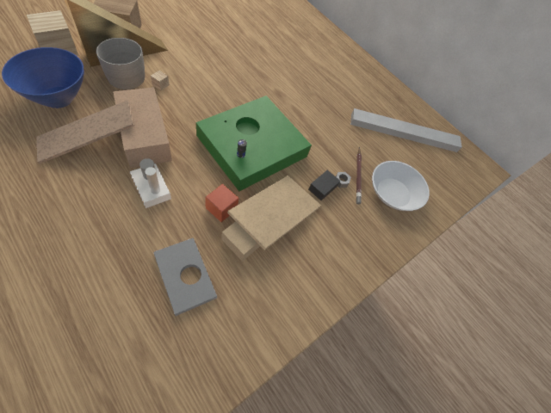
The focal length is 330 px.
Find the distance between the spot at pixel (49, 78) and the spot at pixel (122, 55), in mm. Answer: 138
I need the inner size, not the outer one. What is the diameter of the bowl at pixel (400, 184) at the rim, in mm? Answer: 102
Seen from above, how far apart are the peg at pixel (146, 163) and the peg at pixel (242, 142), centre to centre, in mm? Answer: 151
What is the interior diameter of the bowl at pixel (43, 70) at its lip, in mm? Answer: 115
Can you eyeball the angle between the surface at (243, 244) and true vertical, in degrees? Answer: 89
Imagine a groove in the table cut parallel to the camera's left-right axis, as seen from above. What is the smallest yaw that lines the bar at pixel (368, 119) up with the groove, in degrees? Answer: 11
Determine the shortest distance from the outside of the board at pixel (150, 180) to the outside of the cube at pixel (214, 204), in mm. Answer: 58
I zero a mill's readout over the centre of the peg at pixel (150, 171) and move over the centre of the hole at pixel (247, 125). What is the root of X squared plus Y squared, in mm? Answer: 199
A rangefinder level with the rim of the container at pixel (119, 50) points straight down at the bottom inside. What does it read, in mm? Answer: 52
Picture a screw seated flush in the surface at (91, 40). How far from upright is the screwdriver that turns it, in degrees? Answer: 90
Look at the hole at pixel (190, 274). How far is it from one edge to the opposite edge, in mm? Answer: 30
